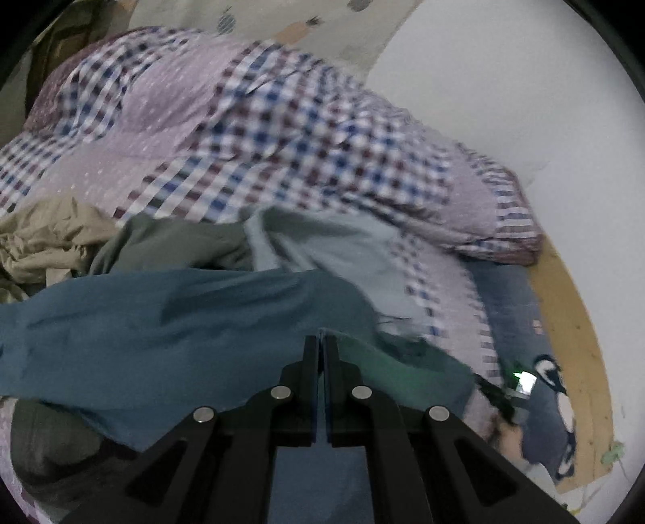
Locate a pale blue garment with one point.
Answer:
(322,250)

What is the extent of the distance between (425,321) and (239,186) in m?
0.482

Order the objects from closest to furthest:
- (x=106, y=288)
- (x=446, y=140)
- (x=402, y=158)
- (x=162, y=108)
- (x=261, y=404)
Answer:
(x=261, y=404) → (x=106, y=288) → (x=162, y=108) → (x=402, y=158) → (x=446, y=140)

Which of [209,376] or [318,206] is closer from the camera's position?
[209,376]

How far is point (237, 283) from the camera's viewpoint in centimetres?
21.9

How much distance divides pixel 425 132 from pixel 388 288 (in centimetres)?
53.9

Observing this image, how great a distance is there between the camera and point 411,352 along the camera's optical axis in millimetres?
420

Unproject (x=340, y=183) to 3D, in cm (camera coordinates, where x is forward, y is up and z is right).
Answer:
(58.5, 23.3, 5.2)

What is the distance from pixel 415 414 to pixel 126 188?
470mm

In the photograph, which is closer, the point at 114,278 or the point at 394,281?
the point at 114,278

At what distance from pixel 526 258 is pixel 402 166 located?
29.53 inches

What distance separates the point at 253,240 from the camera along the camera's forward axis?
26.4cm

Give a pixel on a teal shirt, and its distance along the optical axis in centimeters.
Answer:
(161, 343), 16.7 centimeters

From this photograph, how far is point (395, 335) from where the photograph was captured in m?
0.416

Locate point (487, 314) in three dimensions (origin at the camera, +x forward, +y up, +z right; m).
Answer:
(0.746, -0.128, 0.599)

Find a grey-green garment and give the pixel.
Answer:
(181,242)

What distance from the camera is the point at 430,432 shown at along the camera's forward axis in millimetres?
58

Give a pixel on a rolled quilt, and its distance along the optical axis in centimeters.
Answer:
(281, 133), 50.1 centimeters

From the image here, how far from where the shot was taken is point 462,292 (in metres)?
0.712

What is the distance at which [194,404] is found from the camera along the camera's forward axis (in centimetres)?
15.6

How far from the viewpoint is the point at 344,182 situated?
1.916 ft
